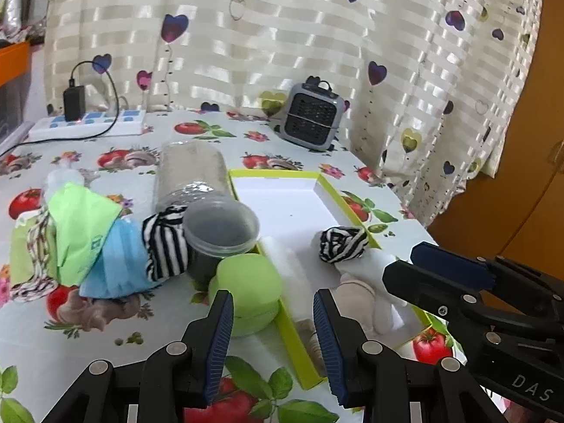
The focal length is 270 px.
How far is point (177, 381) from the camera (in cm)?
6.6
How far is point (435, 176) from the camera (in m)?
0.86
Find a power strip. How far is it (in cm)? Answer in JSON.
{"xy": [90, 127], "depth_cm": 39.3}
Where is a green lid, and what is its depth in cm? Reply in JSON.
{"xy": [248, 285], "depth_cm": 19.3}
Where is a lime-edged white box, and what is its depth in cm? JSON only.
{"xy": [341, 203], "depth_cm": 36.9}
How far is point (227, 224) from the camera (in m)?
0.24
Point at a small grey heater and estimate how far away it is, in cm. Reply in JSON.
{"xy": [313, 120], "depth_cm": 51.8}
